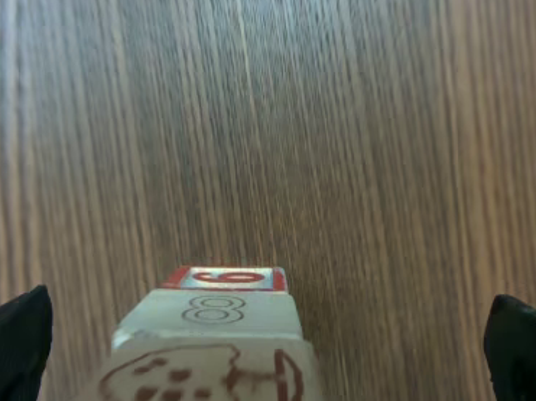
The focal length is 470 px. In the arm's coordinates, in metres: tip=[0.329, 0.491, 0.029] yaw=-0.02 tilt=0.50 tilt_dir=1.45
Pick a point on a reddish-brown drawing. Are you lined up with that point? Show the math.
Reddish-brown drawing: at (181, 375)
Spot straight below the gripper: (267, 317)
Gap right in the picture: about -0.013 m
Gap up in the picture: about 0.004 m
Picture right, in the arm's axes = (cos(yaw), sin(yaw)) = (cos(-0.02), sin(-0.02)) = (1.000, -0.020)
Picture up, in the arm's axes = (-sin(yaw), cos(yaw)) = (0.020, 1.000)
Move = gap right * picture right + gap up * picture up = -0.013 * (1.000, -0.020) + 0.004 * (0.020, 1.000) = (-0.013, 0.004) m
Goal = tip + move = (0.329, 0.491) + (-0.013, 0.004) = (0.316, 0.495) m
Length of the move = sqrt((-0.013)^2 + 0.004^2) = 0.014 m
Lined up (within 0.02 m)? 0.014 < 0.02, so yes
